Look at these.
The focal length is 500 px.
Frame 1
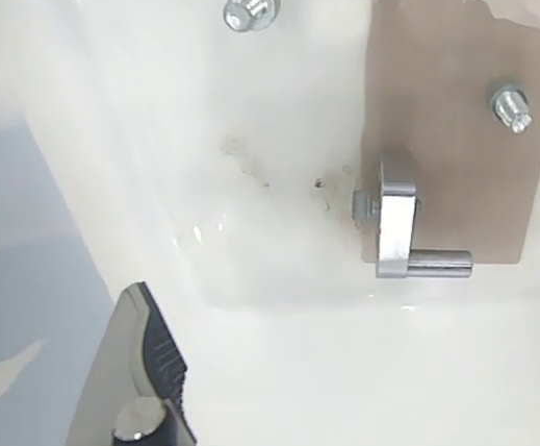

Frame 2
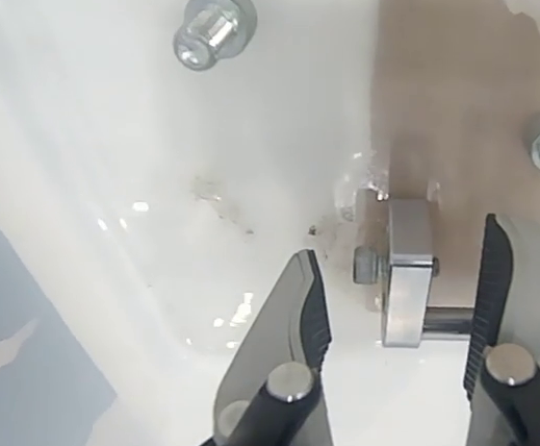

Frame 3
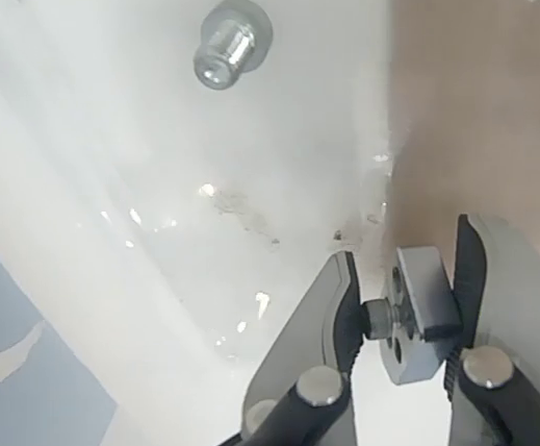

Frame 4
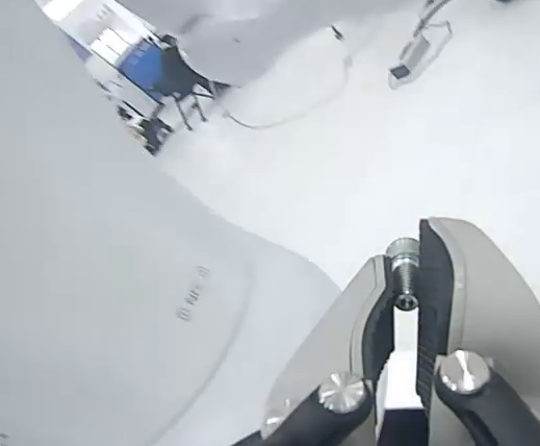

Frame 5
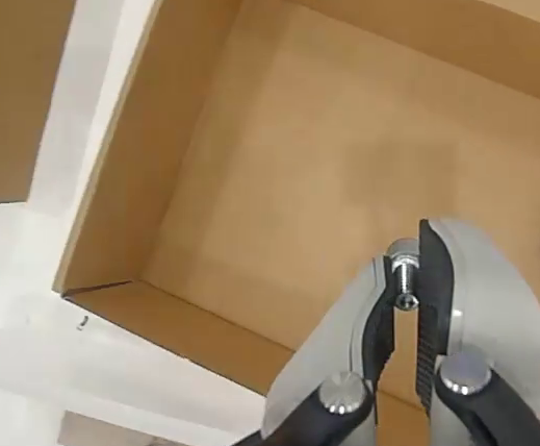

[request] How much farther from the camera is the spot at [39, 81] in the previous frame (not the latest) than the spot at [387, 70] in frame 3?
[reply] 0.199 m.
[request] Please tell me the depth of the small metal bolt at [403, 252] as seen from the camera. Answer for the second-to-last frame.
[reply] 0.123 m.
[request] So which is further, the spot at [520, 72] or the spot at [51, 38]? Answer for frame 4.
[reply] The spot at [520, 72].
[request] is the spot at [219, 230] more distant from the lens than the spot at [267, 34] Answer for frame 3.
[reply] Yep.
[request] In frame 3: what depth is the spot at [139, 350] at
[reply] 0.181 m.
